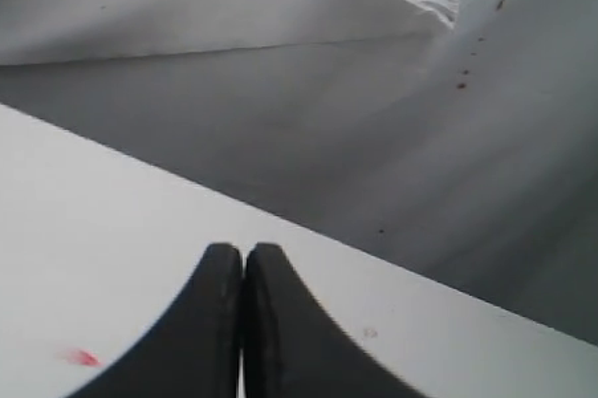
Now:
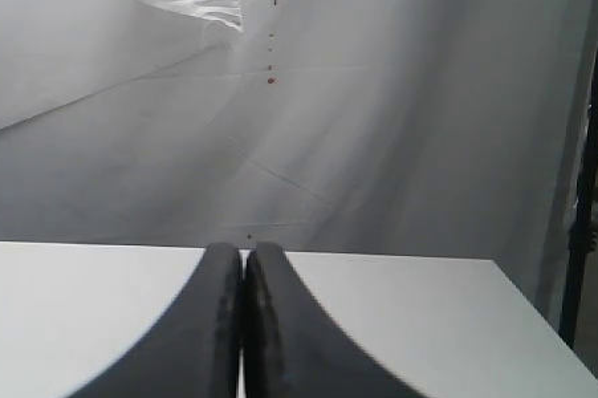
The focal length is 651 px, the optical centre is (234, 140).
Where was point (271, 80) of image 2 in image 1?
[462, 85]
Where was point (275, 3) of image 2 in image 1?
[498, 7]
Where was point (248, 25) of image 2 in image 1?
[461, 23]
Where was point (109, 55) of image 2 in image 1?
[308, 12]
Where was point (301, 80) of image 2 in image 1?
[497, 96]
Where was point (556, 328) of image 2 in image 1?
out of view
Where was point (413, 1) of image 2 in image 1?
out of view
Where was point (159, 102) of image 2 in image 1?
[341, 74]
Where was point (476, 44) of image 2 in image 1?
out of view
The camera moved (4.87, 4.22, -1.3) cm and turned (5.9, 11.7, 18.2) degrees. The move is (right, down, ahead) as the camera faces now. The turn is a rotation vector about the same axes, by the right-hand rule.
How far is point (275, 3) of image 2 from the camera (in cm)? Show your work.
Match in image 1: (498, 7)
Lens distortion: small
Corrected for the turn = (498, 7) rotated by (-5.9, -11.7, -18.2) degrees = (312, 30)
Disparity in x = 312 - 275 = 37 px
Pixels from centre = 312 - 234 = 78 px
Depth = (focal length * move right - pixels from centre * move ahead) / disparity = (651 * 4.87 - 78 * (-1.3)) / 37 = (3170.37 - (-101.4)) / 37 = 3271.77 / 37 = 88.4 cm
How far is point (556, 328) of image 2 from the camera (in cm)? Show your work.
Match in image 1: out of view, so can't triangulate
Estimated depth: about 98.1 cm
